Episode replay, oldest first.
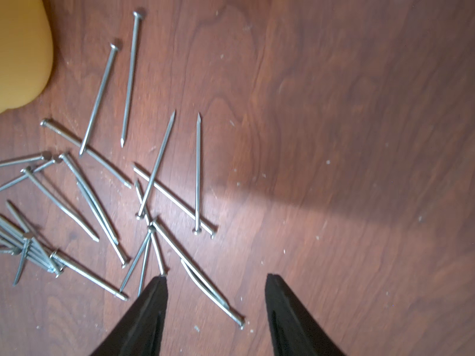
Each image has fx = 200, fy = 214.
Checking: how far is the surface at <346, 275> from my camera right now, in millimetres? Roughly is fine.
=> 146
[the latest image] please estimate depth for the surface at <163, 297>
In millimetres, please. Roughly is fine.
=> 91
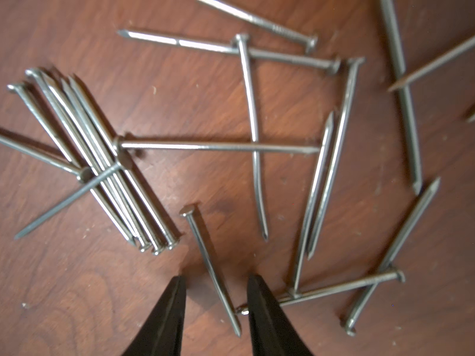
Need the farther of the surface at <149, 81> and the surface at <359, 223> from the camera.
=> surface at <359, 223>
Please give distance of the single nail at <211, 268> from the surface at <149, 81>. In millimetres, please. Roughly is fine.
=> 77
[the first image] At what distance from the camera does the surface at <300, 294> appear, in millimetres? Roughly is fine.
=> 152
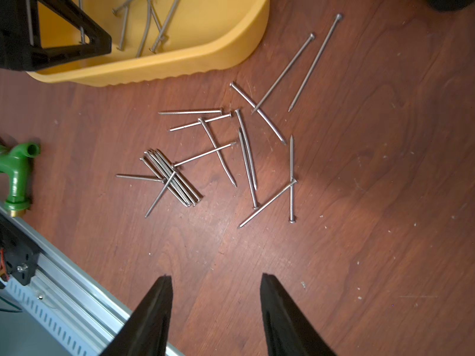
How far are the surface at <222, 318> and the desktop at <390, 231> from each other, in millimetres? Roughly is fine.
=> 183
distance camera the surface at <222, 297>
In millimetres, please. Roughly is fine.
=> 221
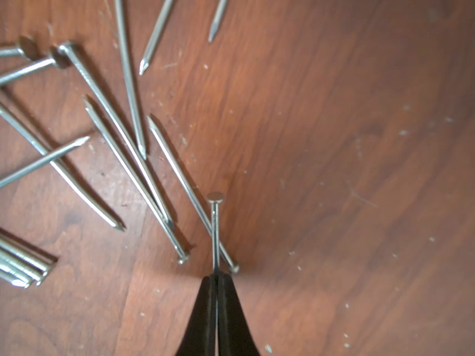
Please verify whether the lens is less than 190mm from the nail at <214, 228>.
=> yes
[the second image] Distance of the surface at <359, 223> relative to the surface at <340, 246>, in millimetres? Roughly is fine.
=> 12
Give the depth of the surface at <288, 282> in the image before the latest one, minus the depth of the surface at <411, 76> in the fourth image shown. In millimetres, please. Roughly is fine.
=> 122
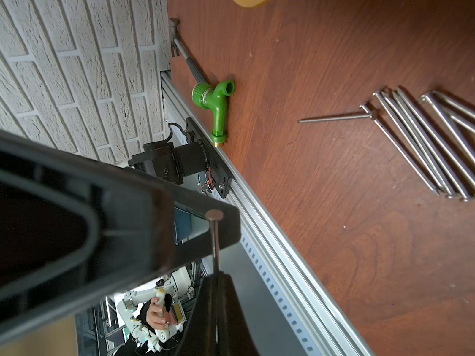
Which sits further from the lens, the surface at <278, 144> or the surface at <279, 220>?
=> surface at <279, 220>
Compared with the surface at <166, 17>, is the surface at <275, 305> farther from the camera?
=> no
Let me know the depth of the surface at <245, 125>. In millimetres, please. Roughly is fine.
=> 294
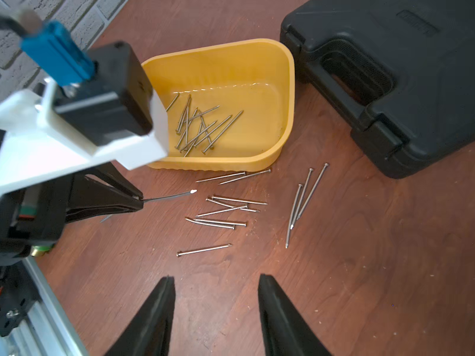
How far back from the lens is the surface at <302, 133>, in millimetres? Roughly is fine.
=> 282
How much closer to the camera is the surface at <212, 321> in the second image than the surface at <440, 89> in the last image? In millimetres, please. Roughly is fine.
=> 101
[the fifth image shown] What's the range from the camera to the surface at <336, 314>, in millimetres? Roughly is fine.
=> 256
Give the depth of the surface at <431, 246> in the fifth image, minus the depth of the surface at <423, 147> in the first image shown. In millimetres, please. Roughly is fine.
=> 35
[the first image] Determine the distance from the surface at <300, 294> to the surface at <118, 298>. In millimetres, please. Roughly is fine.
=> 151
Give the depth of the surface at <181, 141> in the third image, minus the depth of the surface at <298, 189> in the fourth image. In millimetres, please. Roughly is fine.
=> 119
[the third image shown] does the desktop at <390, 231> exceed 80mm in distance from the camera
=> yes
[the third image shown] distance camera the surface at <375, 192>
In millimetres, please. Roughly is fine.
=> 178
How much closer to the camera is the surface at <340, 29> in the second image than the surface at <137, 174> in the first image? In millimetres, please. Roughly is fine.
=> 67
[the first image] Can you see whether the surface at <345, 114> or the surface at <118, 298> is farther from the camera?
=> surface at <118, 298>
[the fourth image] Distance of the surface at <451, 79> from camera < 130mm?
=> yes
